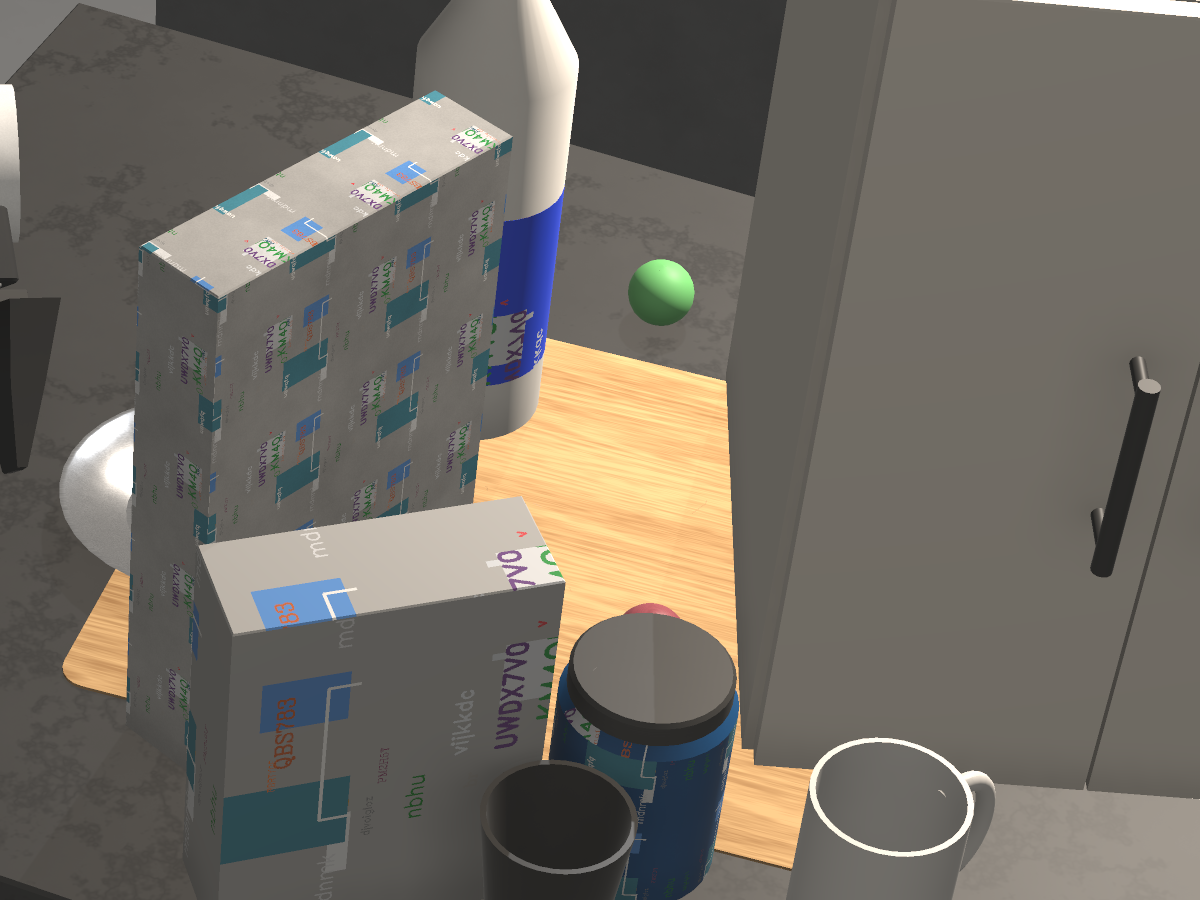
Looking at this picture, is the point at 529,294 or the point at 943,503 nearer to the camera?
the point at 943,503

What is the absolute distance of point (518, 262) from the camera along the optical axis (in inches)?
76.31

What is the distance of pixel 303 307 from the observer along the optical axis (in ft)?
5.395

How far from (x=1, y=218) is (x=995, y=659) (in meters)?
0.553

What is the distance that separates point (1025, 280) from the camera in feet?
5.343

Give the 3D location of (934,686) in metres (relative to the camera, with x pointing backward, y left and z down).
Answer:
(-1.793, -0.170, 0.120)

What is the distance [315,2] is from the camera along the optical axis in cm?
244.6

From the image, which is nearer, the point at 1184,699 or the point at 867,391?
the point at 867,391

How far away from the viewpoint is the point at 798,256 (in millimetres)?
1769

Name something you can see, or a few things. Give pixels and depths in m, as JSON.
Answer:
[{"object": "ball", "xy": [661, 292], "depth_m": 2.090}, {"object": "box", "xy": [308, 364], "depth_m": 1.672}]

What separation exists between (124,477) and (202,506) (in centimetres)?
28.4

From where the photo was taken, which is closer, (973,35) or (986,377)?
(973,35)

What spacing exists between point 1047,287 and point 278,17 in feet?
3.170

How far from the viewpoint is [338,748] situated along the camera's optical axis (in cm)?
163.6

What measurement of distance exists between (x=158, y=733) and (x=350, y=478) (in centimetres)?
16.7

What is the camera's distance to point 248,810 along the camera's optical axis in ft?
5.386

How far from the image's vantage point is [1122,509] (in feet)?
5.481

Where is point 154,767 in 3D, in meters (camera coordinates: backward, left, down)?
(-1.788, 0.226, 0.161)
